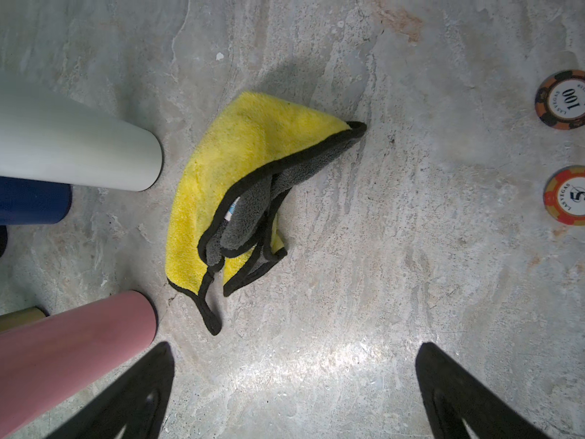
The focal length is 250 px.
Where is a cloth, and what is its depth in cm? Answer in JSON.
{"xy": [271, 141], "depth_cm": 17.9}
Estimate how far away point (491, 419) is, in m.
0.058
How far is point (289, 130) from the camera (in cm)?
18.7
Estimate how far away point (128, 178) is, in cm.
24.4
